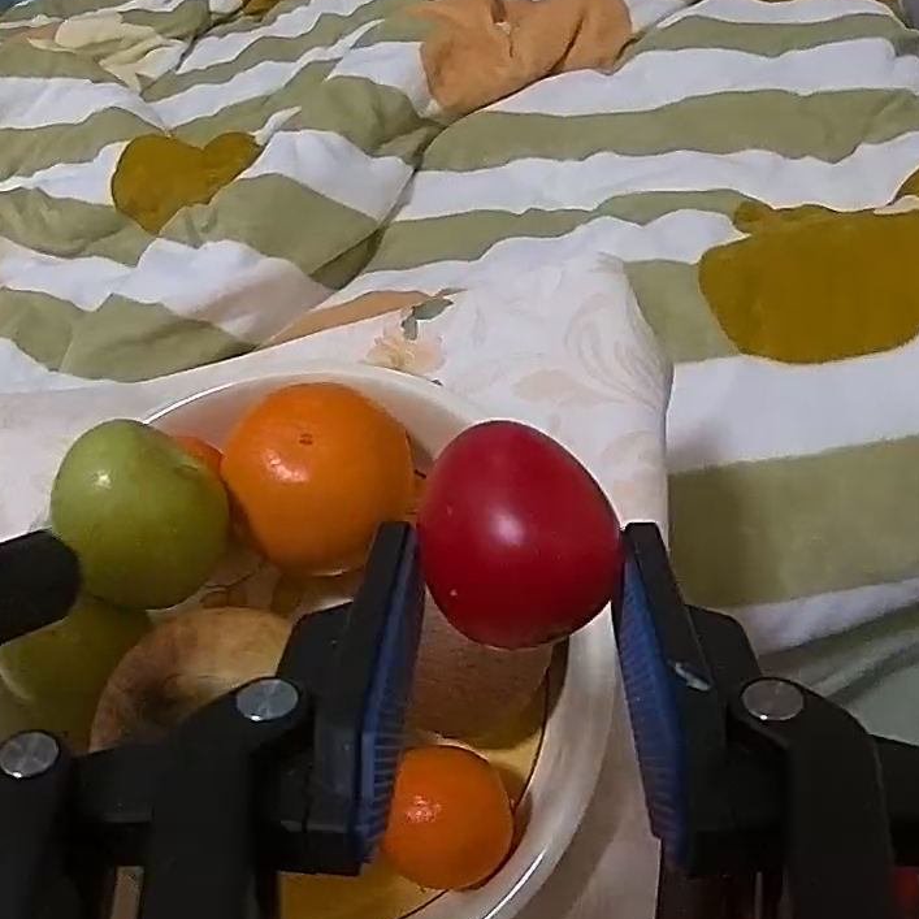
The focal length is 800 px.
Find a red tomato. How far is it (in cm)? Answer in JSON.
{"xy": [520, 542], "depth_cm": 10.4}
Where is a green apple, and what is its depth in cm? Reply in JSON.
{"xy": [137, 507], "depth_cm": 18.7}
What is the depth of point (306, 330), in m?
0.547
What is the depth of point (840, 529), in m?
0.369
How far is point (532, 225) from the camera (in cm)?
59.8
